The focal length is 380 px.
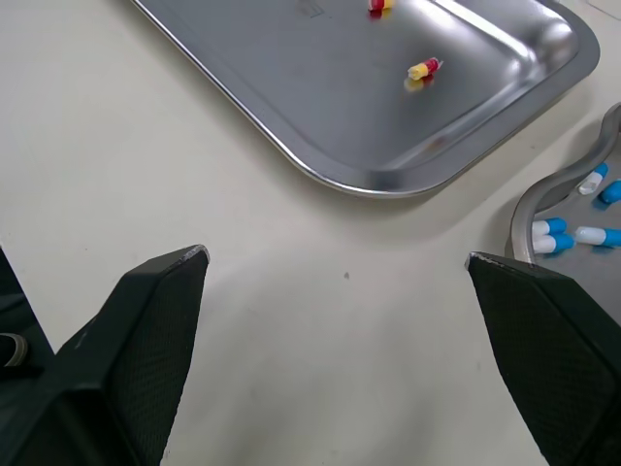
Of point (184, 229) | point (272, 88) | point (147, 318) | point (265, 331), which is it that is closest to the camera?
point (147, 318)

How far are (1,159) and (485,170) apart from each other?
0.754ft

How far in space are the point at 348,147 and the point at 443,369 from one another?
110 millimetres

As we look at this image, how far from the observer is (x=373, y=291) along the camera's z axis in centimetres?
15.1

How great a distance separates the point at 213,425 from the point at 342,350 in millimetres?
50

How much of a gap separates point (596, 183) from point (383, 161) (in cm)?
10.1

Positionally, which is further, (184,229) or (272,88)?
(272,88)

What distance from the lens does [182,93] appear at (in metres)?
0.201

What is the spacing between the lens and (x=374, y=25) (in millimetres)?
242

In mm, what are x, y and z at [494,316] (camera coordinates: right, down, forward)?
(44, 20, 92)

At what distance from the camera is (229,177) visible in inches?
6.91

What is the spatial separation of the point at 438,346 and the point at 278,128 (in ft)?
0.354

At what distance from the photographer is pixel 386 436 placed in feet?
0.412

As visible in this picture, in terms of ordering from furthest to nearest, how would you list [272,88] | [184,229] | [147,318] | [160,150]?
[272,88], [160,150], [184,229], [147,318]

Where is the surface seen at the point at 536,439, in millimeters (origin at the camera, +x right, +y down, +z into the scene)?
(44, 40, 74)

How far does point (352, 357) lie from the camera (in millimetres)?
138

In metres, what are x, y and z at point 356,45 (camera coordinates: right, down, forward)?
(0.027, -0.117, 0.231)

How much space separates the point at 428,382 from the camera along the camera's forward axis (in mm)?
135

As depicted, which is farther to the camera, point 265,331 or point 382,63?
point 382,63

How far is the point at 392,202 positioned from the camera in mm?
173

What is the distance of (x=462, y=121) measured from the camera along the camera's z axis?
0.666 ft

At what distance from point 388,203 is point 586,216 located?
94 mm

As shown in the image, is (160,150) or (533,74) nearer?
(160,150)
